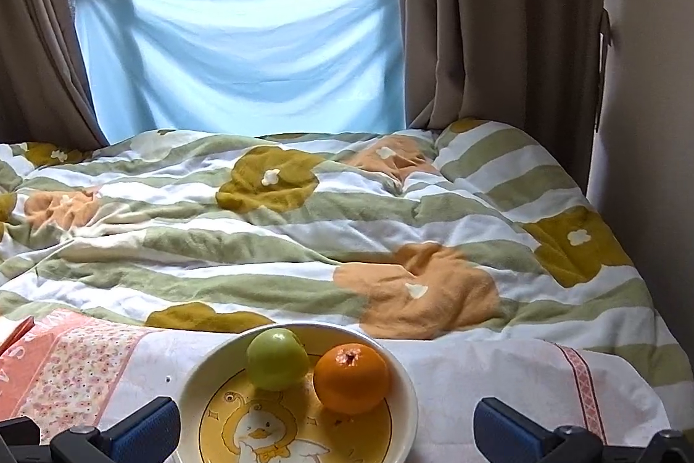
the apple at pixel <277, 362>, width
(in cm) 5.4cm.
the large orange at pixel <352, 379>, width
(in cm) 6.2cm.
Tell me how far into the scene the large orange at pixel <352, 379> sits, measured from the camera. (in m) 0.362m.
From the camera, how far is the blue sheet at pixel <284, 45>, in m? 1.401m.
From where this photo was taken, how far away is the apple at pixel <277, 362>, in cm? 38.5cm.
